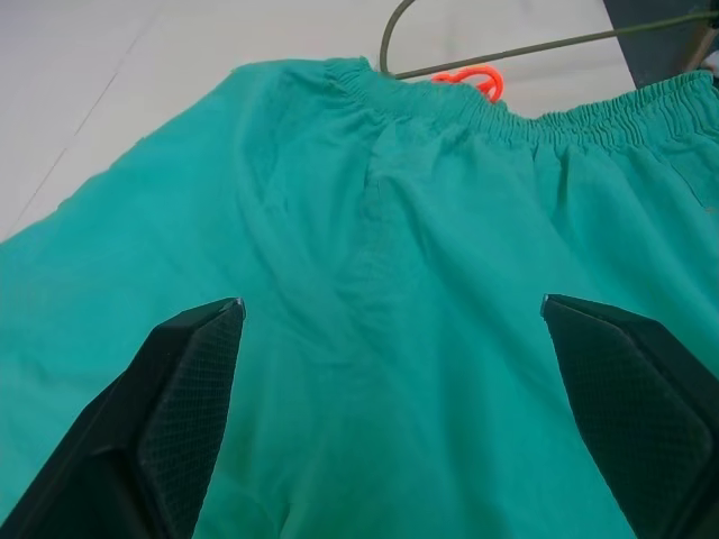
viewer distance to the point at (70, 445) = 59 millimeters.
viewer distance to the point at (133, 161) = 261 millimeters.
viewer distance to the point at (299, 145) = 249 millimeters.
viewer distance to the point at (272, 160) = 242 millimeters.
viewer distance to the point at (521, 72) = 294 millimeters.
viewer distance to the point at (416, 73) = 302 millimeters.
